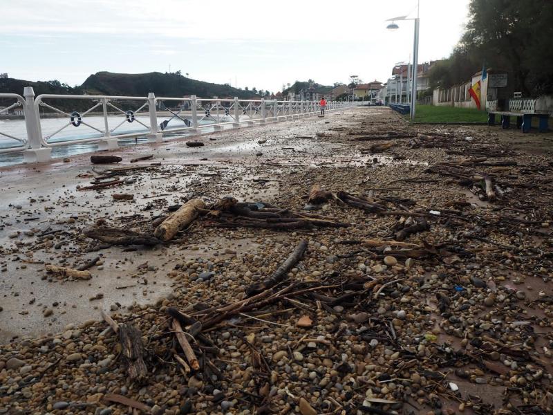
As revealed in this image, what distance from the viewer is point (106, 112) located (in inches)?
480

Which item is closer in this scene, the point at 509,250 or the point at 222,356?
the point at 222,356

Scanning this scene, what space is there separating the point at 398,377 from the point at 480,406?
0.35 meters

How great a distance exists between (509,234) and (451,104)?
56729 mm

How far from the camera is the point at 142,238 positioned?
148 inches

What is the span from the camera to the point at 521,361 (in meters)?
2.13

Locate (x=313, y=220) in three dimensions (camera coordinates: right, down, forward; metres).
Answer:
(0.35, 0.13, 4.21)

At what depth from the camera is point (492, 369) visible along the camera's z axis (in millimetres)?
2082

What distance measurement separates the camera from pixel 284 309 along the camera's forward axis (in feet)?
8.73

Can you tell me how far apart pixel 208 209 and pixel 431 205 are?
94.6 inches

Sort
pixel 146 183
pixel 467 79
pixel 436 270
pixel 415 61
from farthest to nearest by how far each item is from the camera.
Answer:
pixel 467 79
pixel 415 61
pixel 146 183
pixel 436 270

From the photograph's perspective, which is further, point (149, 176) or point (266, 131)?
point (266, 131)

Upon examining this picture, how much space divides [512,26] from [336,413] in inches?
1272

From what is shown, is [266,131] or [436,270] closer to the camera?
[436,270]

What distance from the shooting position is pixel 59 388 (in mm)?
2014

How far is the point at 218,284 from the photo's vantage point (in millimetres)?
3018

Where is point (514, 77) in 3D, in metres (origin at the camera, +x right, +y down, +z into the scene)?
(17.18, -9.40, 31.89)

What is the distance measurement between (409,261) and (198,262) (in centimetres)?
158

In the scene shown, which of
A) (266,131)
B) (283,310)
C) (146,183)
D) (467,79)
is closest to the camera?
(283,310)

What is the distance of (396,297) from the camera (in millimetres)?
2783

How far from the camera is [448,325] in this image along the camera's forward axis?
2.45 metres

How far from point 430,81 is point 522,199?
75.7 metres

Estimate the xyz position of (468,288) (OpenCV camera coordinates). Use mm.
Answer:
(1238, 524, 2852)
